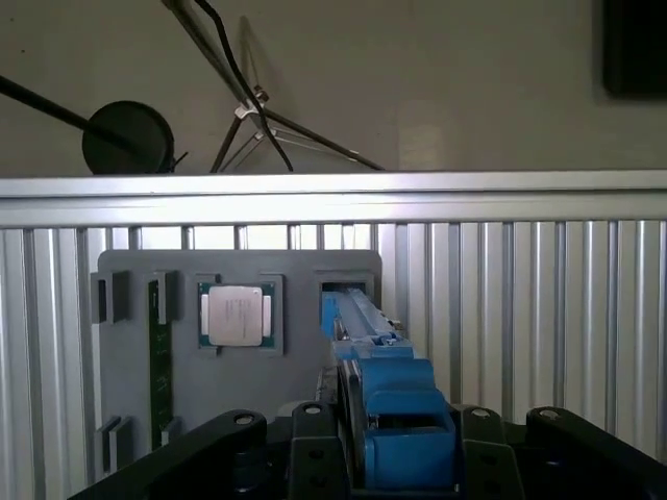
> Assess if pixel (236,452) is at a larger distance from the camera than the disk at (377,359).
No
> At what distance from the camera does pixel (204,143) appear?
108.5 cm or so.
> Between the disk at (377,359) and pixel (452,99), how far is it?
approx 112.2 cm
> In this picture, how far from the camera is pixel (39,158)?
The depth is 108.6 cm.
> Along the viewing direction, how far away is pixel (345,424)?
Maybe 12.7 cm.
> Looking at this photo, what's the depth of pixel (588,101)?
Close to 111.5 cm.
